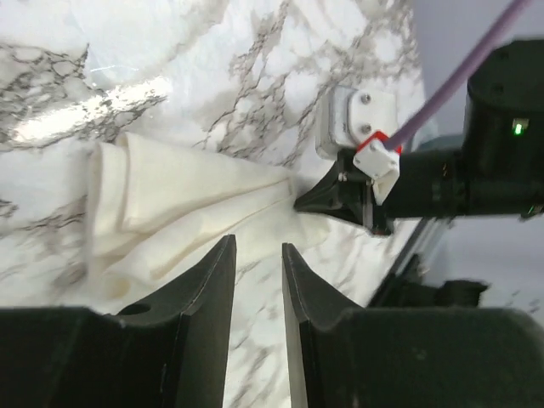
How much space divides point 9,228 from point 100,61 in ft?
0.386

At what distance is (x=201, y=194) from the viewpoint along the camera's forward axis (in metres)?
0.263

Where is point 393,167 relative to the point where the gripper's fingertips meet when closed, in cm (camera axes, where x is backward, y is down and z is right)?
(-4.8, -4.3, 7.7)

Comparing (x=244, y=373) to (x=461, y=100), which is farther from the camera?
(x=461, y=100)

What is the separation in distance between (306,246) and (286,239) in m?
0.042

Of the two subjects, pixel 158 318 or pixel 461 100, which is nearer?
pixel 158 318

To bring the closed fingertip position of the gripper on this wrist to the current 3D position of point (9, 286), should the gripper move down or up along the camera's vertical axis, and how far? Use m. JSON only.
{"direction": "down", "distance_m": 0.026}

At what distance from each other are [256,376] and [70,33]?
1.083 ft

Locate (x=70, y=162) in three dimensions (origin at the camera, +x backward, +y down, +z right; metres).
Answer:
(-0.207, -0.028, -0.128)

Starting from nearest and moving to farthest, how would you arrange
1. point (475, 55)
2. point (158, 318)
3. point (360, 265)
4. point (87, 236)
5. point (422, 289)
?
point (158, 318), point (475, 55), point (87, 236), point (360, 265), point (422, 289)

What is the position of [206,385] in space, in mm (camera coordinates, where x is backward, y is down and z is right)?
(-84, 45, -17)

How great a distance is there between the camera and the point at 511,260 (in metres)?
0.757

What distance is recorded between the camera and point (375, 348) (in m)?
0.031

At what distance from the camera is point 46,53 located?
0.639ft

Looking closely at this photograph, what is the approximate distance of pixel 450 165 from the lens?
9.53 inches

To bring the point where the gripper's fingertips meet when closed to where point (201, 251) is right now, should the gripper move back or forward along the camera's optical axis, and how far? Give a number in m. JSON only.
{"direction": "forward", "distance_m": 0.097}

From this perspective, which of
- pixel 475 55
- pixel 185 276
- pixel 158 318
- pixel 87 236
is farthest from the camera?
pixel 87 236

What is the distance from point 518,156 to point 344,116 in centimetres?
10.5

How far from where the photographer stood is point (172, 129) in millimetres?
258

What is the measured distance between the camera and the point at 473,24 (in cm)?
57.2

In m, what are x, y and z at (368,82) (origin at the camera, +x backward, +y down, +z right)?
(-0.487, -0.185, 0.138)

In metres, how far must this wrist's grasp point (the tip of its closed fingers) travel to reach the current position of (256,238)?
0.160

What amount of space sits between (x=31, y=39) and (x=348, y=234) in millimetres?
387

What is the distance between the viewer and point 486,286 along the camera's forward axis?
1.640ft

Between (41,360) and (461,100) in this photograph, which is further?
(461,100)

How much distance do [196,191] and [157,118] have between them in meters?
0.062

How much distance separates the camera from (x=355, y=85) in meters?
0.460
